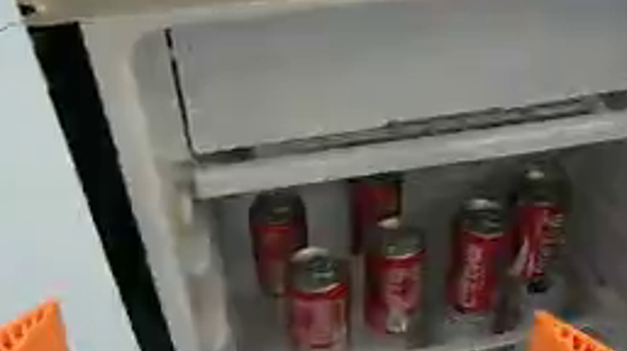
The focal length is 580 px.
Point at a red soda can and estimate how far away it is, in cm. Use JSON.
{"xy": [396, 247], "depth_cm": 52.0}
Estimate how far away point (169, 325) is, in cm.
33.9
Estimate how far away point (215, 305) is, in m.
0.48
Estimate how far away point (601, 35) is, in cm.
37.0
